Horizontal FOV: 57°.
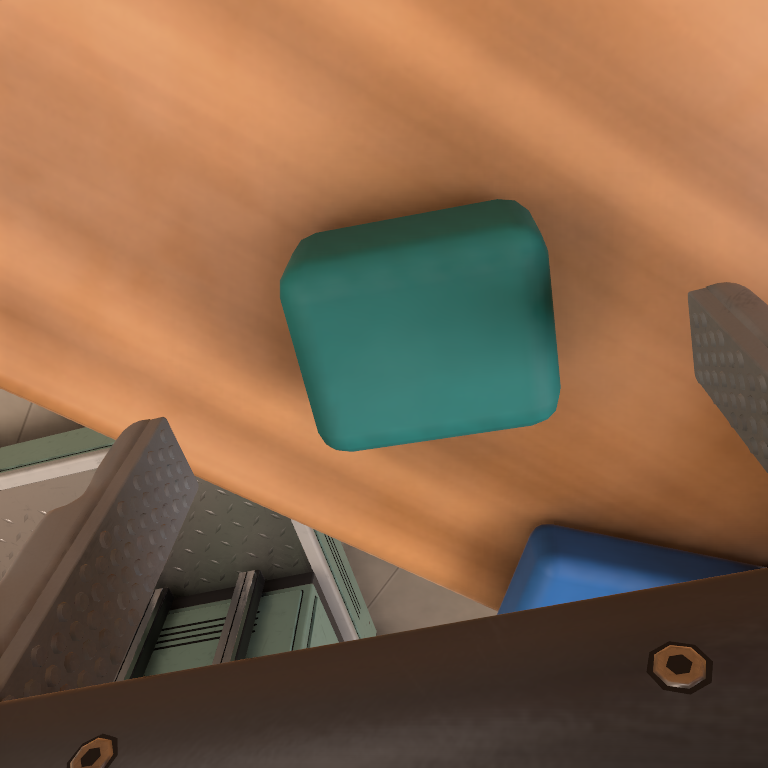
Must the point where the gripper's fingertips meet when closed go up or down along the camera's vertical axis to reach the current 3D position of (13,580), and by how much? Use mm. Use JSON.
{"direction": "down", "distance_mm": 29}

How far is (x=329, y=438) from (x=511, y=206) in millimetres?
68

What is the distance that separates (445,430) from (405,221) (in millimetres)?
50

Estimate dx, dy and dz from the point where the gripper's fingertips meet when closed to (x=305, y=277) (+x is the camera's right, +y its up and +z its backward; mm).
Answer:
(-25, 25, 0)

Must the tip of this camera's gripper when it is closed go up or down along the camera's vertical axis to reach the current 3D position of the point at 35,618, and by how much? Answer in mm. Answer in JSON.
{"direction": "down", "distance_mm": 32}

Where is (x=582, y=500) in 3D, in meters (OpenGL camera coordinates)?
(0.061, -0.036, -0.218)

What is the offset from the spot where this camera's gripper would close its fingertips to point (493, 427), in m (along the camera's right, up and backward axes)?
(0.017, -0.008, -0.015)

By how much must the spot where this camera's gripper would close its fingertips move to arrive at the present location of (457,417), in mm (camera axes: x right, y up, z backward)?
(9, -5, -12)

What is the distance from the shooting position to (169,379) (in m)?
0.20

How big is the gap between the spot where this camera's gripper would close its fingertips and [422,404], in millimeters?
11

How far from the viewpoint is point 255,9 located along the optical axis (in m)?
0.16

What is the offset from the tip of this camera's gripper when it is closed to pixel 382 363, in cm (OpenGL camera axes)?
(-0.8, 0.7, -0.6)

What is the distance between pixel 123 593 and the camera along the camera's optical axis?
0.410ft

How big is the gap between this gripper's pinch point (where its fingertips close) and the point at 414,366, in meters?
0.009

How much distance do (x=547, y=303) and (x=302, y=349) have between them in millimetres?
55

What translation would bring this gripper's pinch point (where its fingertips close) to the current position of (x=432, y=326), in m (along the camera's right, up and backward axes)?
(0.002, 0.015, -0.002)

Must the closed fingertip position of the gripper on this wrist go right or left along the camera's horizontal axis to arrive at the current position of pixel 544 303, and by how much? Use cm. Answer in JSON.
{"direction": "right", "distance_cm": 2.6}

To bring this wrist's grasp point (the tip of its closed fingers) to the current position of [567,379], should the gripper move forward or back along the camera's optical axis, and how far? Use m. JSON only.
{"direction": "forward", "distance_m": 0.046}

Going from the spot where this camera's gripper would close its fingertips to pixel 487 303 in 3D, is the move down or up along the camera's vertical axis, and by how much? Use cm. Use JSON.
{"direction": "up", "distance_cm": 2.0}

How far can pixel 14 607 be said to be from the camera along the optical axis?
0.353 ft
